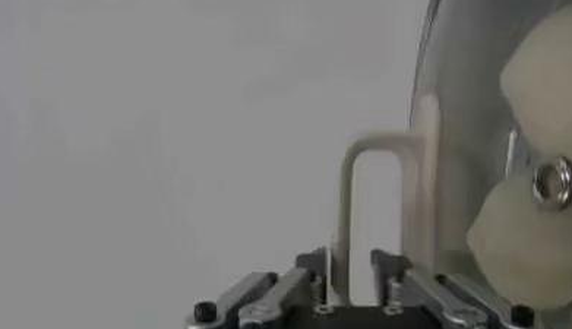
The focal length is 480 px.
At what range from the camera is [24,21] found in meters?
0.544

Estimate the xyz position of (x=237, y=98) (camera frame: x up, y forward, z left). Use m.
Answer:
(0.071, 0.525, 0.051)

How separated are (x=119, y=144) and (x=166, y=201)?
0.079 meters

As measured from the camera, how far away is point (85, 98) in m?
0.531

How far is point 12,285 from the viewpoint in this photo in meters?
0.520

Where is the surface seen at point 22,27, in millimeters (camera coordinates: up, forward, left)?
(150, 543, 287)

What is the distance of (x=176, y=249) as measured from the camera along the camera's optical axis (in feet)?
1.684

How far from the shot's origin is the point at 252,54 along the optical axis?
0.528 meters

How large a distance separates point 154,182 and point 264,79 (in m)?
0.159

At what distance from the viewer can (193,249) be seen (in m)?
0.513

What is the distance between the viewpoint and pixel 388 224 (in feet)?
1.663

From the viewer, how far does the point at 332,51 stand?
0.527 meters

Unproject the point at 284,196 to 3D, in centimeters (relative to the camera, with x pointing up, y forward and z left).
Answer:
(-3.4, 51.4, 0.1)

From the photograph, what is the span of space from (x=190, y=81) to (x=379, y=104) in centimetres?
20.6

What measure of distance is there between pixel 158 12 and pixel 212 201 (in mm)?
215

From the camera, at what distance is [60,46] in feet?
1.766

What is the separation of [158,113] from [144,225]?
0.392 feet

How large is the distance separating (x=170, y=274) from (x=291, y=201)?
0.146 m
